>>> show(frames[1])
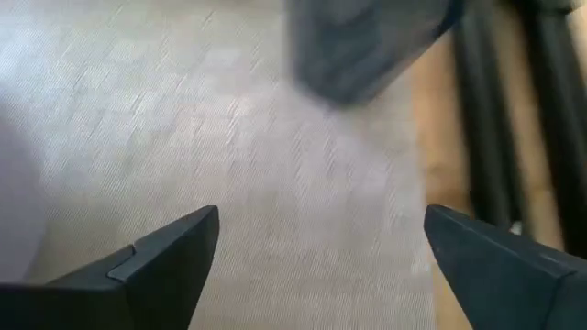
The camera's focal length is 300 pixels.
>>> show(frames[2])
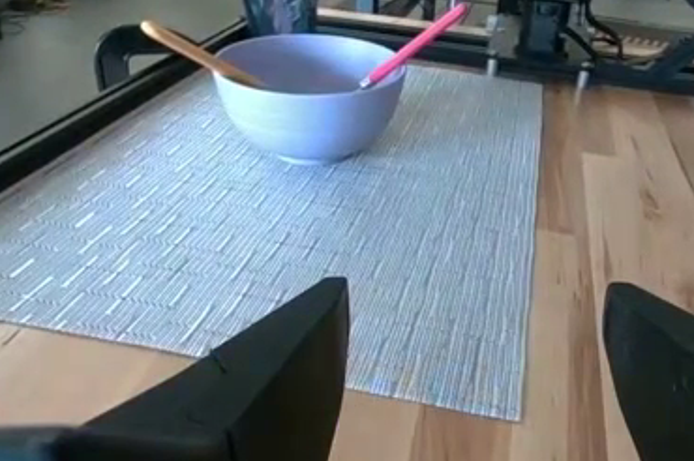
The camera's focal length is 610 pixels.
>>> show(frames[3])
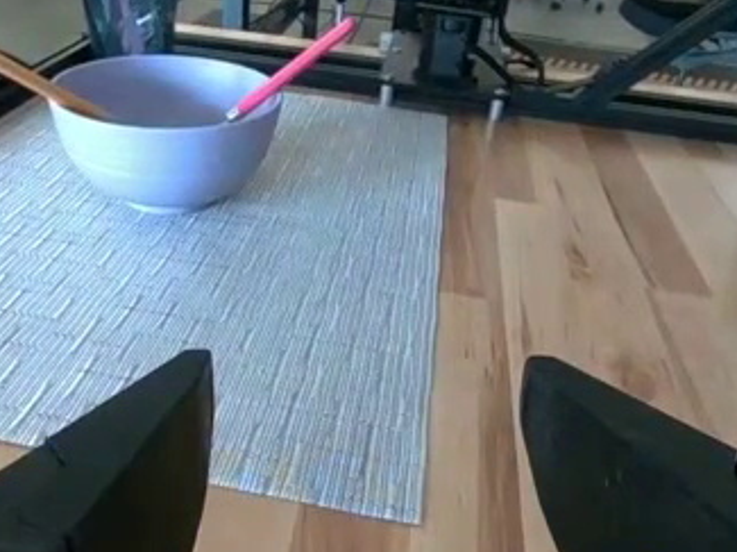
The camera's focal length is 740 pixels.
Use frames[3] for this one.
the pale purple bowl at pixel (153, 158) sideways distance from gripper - left 10.7 cm
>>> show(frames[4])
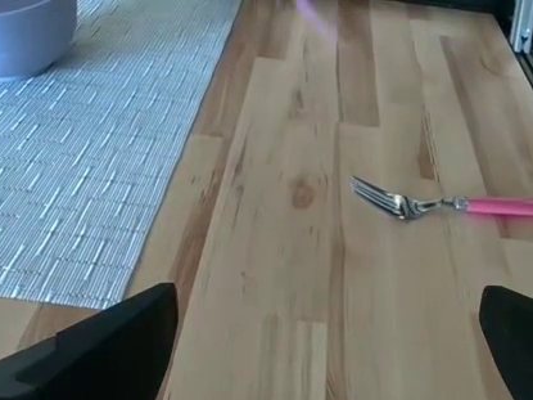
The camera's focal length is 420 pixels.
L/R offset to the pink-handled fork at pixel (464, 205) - right 12.3 cm
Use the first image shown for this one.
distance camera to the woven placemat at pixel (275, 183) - 16.9 cm
